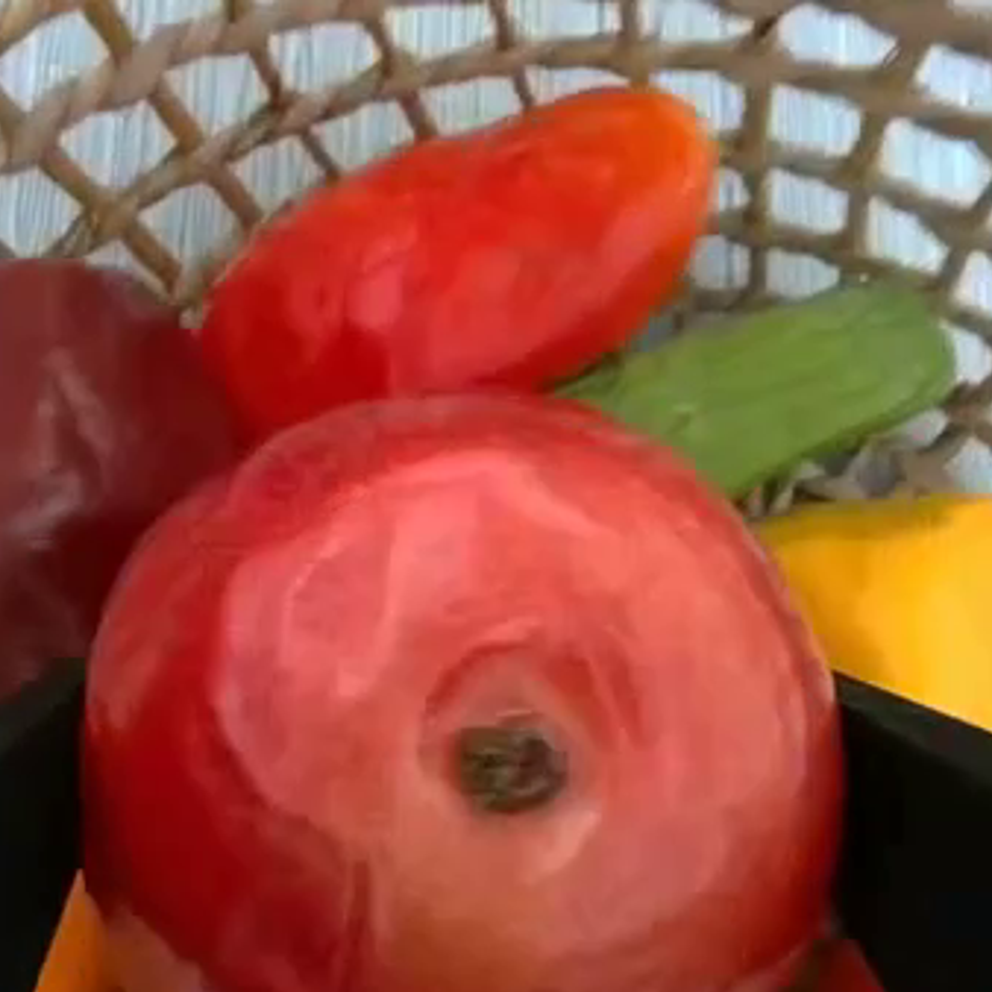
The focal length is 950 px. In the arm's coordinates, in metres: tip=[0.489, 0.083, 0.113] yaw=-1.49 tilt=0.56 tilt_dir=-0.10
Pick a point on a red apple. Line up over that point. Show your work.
Red apple: pixel (453, 767)
Spot straight below the gripper: (452, 694)
Offset right in the picture ≈ -0.007 m
Offset up in the picture ≈ -0.006 m
Picture right, in the arm's axes = (cos(yaw), sin(yaw)) = (cos(-1.49), sin(-1.49)) = (0.081, -0.997)
Picture up, in the arm's axes = (-sin(yaw), cos(yaw)) = (0.997, 0.081)
Move = offset right × picture right + offset up × picture up = -0.007 × (0.081, -0.997) + (-0.006) × (0.997, 0.081) = (-0.007, 0.006) m
Goal = tip + move = (0.489, 0.083) + (-0.007, 0.006) = (0.482, 0.089) m
Length of the move = √((-0.007)² + 0.006²) = 0.009 m
Lined up to begin with (within 0.02 m)? 0.009 < 0.02, so yes
